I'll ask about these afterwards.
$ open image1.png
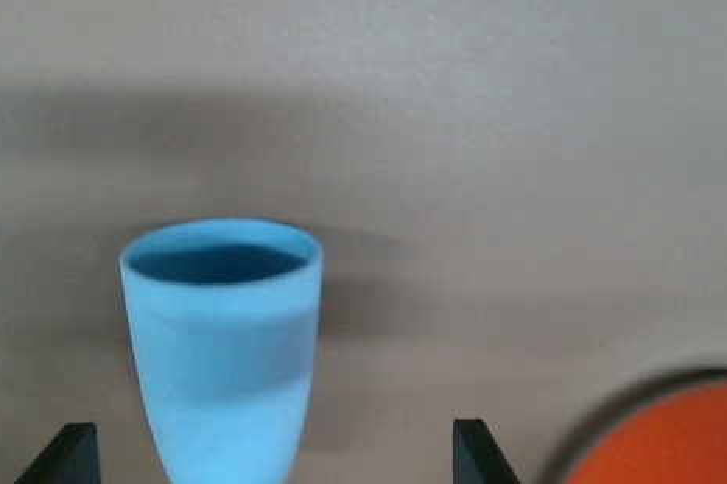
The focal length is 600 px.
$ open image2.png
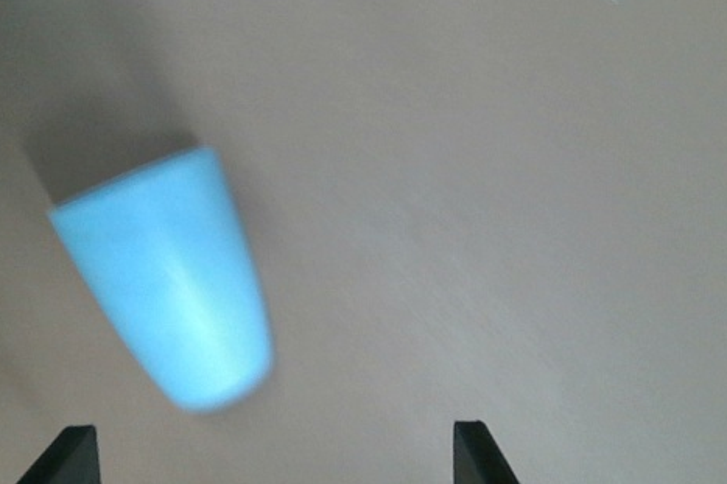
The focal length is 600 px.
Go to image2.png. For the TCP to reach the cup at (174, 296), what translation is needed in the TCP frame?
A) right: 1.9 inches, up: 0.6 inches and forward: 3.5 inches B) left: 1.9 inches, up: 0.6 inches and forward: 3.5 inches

B

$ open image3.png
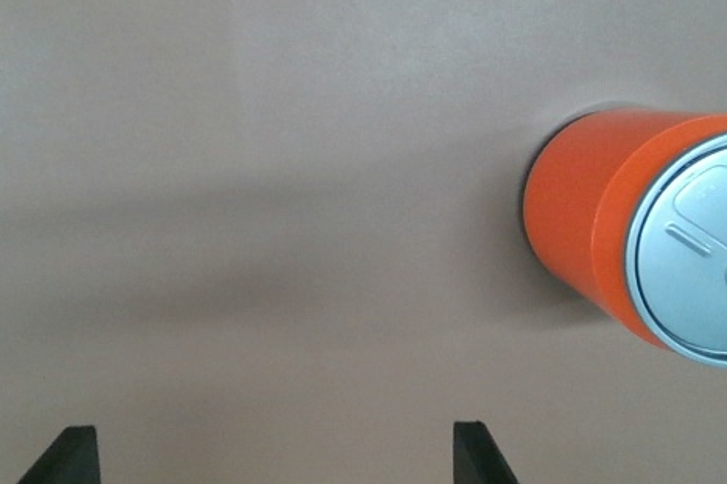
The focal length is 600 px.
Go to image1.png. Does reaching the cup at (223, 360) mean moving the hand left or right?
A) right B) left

B

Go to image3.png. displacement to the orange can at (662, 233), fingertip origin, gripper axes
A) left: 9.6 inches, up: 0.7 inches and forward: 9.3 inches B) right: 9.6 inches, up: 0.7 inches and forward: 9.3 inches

B

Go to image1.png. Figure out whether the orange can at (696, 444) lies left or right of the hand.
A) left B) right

B

